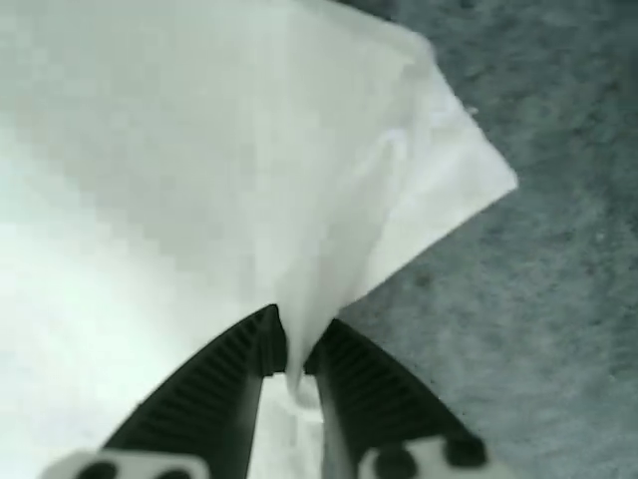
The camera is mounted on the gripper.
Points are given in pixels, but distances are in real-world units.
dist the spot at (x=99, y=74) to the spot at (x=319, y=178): 0.074 m
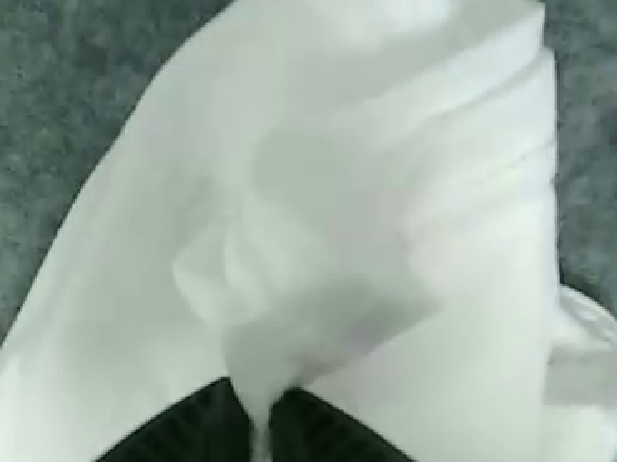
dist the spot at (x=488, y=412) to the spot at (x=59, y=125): 0.105 m
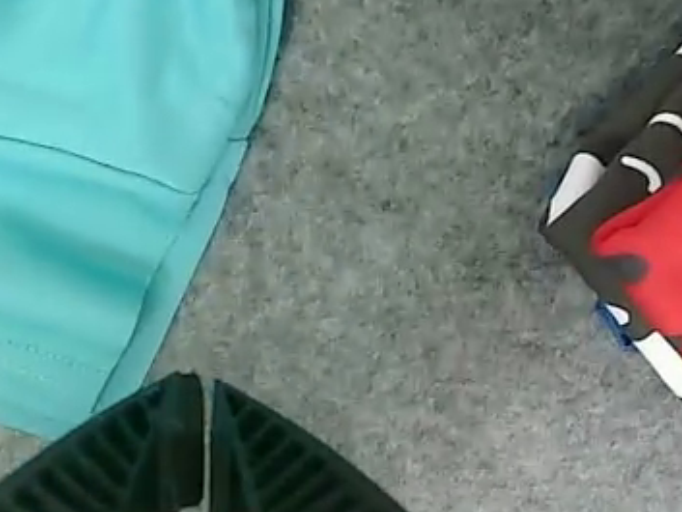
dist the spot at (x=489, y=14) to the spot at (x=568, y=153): 0.043 m
